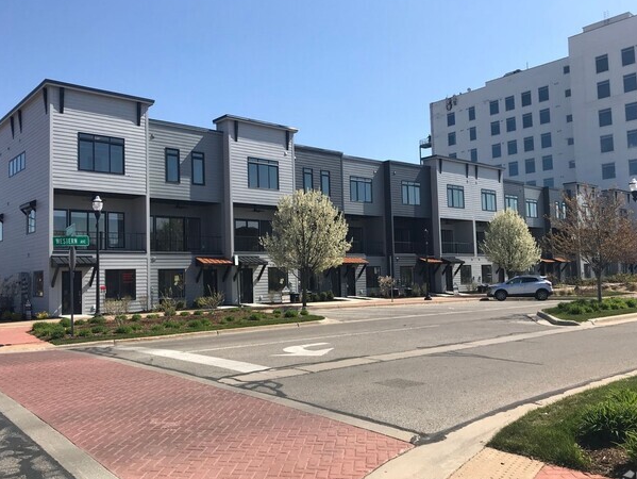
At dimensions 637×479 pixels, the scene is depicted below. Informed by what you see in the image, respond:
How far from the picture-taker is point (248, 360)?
12.3 metres

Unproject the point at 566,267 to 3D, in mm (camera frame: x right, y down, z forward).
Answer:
(26926, 3070, 61593)

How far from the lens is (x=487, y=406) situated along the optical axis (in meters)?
7.83

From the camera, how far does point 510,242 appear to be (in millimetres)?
47395

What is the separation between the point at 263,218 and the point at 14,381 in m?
28.4

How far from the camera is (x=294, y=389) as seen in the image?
914 centimetres

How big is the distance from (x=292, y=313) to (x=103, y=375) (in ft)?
41.7

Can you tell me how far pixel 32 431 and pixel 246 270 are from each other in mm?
29159

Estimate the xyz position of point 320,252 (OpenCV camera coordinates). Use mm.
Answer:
(110, 722, 30426)

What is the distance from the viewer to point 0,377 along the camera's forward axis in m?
11.1

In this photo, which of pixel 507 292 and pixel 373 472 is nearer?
pixel 373 472

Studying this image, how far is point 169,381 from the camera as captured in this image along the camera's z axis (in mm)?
10000

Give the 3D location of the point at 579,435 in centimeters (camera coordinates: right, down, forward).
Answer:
(261, 197, 568)

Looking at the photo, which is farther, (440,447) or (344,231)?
(344,231)

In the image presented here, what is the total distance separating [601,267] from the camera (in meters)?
27.5

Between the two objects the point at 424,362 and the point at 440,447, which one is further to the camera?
the point at 424,362

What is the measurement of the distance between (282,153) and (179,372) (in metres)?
28.4

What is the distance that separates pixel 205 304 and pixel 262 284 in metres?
5.70

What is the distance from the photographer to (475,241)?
52649mm

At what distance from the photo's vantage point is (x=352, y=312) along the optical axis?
29654 mm

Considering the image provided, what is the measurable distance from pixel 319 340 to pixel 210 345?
3101 millimetres

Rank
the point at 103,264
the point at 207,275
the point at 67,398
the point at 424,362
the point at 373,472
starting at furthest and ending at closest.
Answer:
the point at 207,275 → the point at 103,264 → the point at 424,362 → the point at 67,398 → the point at 373,472

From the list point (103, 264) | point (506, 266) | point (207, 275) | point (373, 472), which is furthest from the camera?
point (506, 266)
